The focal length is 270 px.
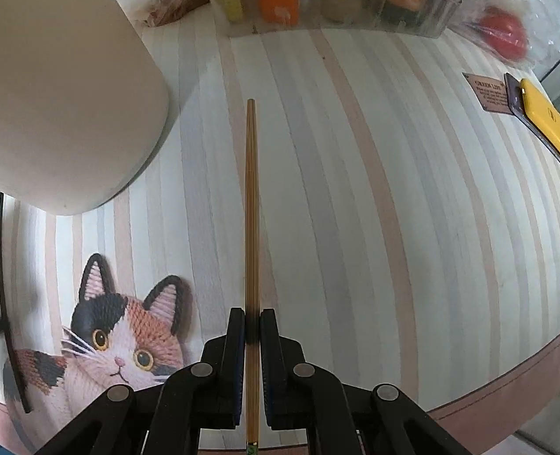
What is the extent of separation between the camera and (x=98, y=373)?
143 millimetres

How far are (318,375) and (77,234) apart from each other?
195 mm

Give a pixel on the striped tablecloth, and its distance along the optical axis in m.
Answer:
(407,235), 0.161 m

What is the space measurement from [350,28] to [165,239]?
24.8 centimetres

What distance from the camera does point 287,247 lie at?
16.1cm

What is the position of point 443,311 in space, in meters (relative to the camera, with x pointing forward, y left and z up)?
(0.150, -0.110, -0.052)

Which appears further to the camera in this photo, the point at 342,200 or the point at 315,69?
the point at 315,69

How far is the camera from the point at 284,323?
0.15 meters

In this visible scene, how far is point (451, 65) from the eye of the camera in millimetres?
196

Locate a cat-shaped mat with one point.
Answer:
(113, 336)

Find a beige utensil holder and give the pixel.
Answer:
[21, 94]

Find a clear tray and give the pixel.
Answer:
(333,6)

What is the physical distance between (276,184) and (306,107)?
0.211 ft

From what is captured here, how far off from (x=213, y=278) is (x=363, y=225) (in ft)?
0.32

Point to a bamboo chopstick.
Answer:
[251, 222]

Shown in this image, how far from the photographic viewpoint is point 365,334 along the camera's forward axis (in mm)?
149

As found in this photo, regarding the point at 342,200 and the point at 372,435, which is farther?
the point at 342,200

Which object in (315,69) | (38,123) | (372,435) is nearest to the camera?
(372,435)

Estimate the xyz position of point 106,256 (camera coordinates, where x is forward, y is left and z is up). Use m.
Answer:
(0.162, 0.121, -0.018)

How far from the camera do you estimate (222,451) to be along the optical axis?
13.2 cm

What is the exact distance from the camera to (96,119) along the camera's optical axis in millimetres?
112

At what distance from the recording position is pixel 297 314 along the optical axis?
15.2 cm

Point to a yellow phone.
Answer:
(552, 129)
